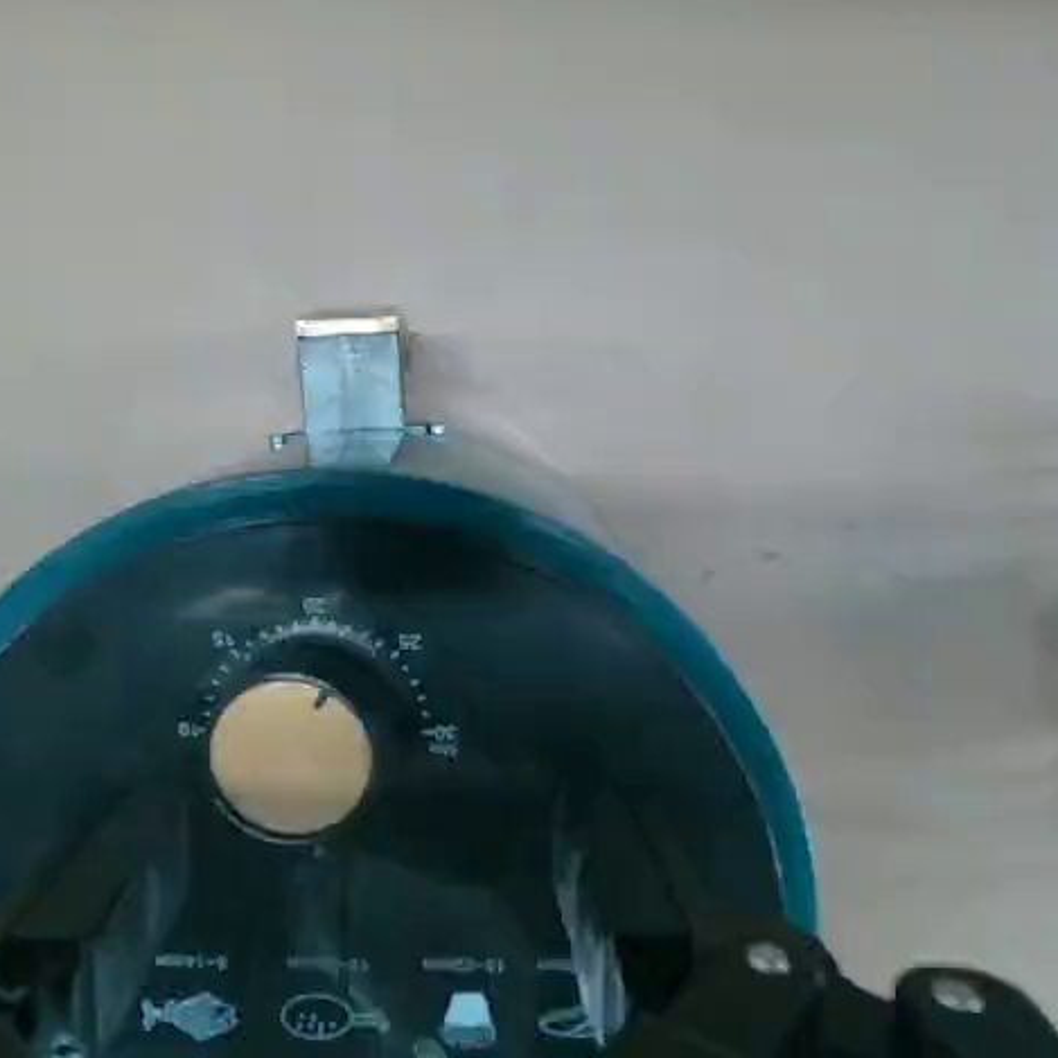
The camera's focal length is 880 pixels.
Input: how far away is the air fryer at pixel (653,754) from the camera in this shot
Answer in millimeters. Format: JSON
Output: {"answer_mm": 180}
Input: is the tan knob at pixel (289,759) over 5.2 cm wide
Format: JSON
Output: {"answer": false}
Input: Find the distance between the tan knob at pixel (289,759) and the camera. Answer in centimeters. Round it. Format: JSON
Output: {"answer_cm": 16}
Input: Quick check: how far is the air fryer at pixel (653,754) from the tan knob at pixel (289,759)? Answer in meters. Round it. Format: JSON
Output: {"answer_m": 0.07}
